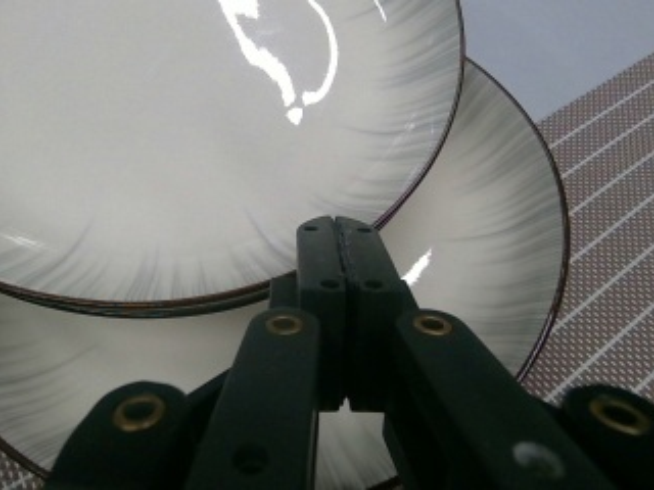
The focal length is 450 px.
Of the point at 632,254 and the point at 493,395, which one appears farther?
the point at 632,254

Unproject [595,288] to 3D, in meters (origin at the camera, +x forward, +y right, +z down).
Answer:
(0.151, 0.088, 0.014)

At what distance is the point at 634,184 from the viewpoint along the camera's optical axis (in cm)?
17.5

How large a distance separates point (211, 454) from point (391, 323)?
0.040 m

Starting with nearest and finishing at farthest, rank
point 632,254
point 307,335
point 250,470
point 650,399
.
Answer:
1. point 250,470
2. point 307,335
3. point 650,399
4. point 632,254

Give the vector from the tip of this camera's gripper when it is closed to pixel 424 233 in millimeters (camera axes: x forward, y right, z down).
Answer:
(39, 31, -10)

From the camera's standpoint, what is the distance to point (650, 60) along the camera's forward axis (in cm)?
21.8

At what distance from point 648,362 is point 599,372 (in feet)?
0.052

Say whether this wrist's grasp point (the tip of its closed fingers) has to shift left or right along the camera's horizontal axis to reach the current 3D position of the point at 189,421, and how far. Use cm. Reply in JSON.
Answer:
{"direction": "left", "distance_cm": 1.9}

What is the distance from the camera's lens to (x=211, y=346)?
0.121 m

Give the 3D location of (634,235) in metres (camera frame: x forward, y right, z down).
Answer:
(0.163, 0.108, -0.003)

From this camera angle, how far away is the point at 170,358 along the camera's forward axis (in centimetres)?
11.7

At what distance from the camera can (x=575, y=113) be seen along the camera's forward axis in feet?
0.644

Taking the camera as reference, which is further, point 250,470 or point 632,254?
point 632,254

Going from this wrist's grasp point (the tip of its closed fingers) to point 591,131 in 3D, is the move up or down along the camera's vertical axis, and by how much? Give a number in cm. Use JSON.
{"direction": "up", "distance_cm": 5.3}

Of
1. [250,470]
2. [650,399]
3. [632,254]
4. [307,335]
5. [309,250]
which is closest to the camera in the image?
[250,470]

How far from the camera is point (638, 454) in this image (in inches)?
2.08

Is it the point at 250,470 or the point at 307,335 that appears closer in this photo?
the point at 250,470

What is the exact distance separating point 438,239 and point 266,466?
0.377ft

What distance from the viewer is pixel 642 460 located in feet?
0.171

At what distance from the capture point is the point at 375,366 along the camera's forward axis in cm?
7.9

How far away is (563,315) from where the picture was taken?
0.468ft

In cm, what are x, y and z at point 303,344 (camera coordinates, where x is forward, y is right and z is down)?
(6.7, -0.4, 1.5)

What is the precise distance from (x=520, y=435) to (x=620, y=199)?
0.154 meters

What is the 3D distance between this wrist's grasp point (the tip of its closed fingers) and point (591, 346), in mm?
87

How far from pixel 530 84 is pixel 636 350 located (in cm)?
12.3

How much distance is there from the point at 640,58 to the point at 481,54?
0.245 feet
